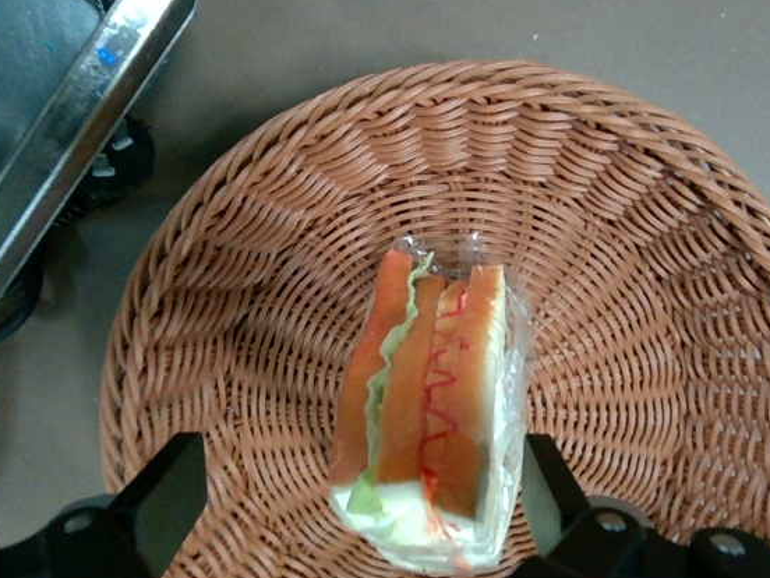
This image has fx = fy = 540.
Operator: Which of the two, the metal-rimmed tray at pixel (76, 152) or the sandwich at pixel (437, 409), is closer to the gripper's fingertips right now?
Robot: the sandwich
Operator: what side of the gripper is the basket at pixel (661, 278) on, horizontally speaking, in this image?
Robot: right
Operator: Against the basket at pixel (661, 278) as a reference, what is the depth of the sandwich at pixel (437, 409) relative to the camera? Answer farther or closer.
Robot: closer
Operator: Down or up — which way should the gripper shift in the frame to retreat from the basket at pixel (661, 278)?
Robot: down
